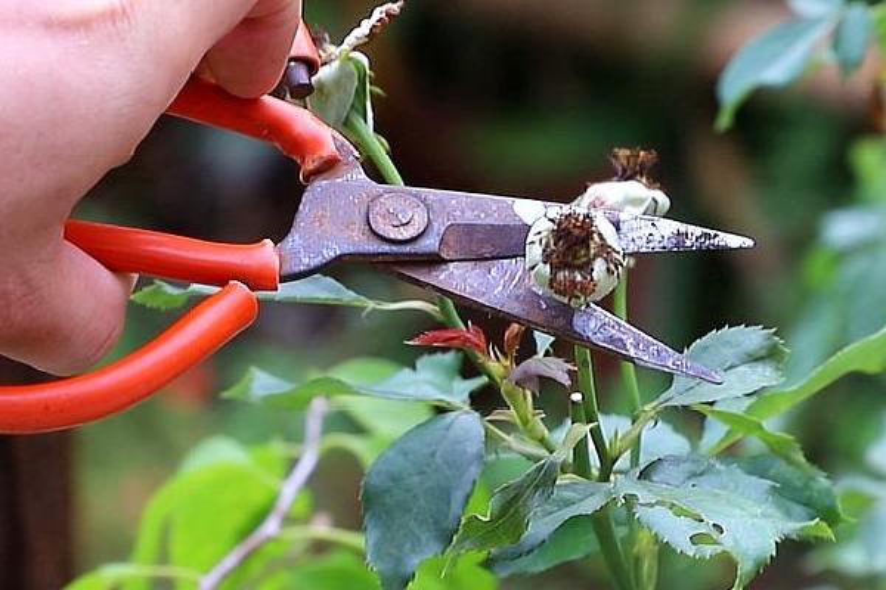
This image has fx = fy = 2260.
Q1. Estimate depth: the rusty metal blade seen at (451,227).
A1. roughly 46.4 cm

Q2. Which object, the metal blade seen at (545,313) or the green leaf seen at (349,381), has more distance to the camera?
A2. the green leaf

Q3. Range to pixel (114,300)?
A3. roughly 44.3 cm

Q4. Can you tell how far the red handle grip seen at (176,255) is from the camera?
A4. roughly 44.6 cm

